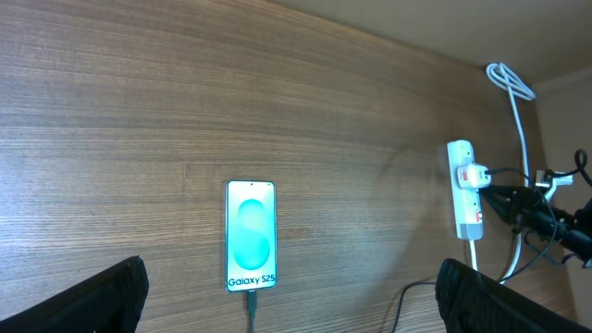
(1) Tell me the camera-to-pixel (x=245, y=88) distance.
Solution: 44.8 centimetres
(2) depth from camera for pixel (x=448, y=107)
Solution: 66.5 centimetres
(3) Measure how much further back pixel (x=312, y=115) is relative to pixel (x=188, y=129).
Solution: 9.5 centimetres
